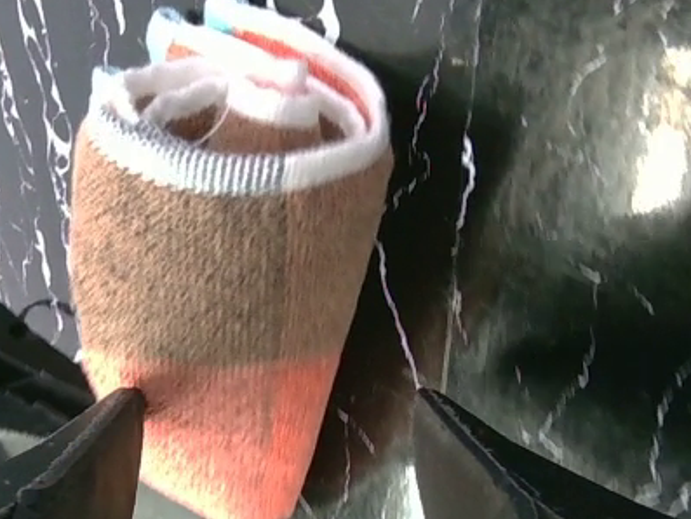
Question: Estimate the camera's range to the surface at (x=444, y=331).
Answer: Roughly 16.1 cm.

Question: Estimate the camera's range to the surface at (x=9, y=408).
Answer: Roughly 18.6 cm.

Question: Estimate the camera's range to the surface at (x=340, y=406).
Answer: Roughly 19.3 cm.

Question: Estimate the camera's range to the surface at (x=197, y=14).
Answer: Roughly 20.0 cm.

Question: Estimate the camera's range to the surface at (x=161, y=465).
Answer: Roughly 16.4 cm.

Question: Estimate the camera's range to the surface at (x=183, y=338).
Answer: Roughly 14.2 cm.

